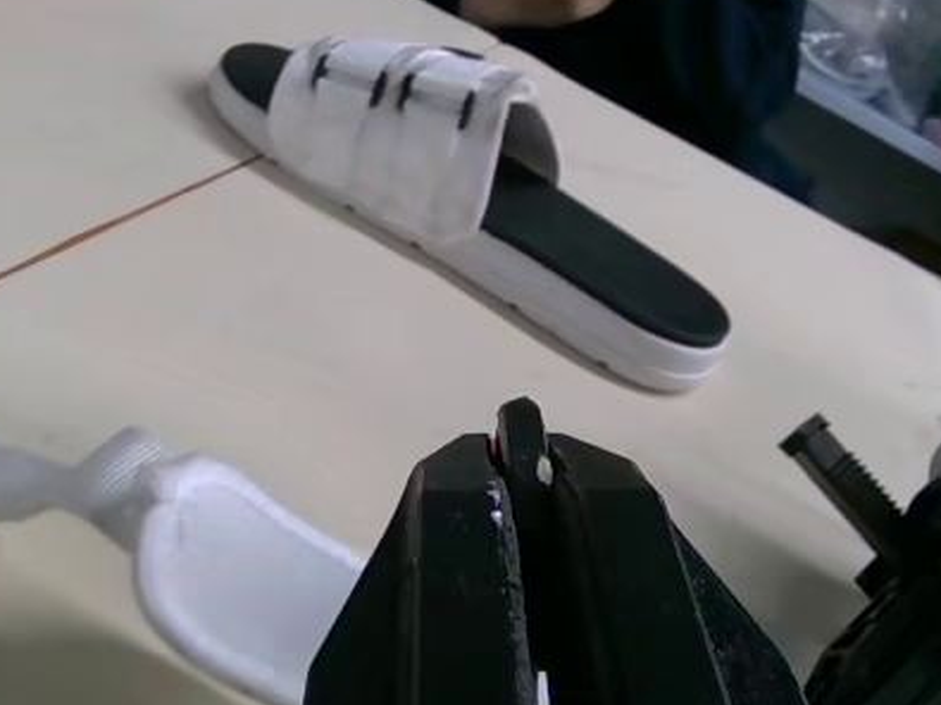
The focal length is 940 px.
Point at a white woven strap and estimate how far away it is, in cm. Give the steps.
Pixel: (391, 125)
Edges: (387, 227), (442, 49)
Span in pixels = √((442 − 387)² + (227 − 49)²) = 186 px
Real span ≈ 7.8 cm
Depth = focal length × real span / span in pixels = 940 × 7.8 / 186 = 39.4 cm
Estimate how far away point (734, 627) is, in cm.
7.0
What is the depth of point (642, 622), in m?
0.066
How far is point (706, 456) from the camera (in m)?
0.367
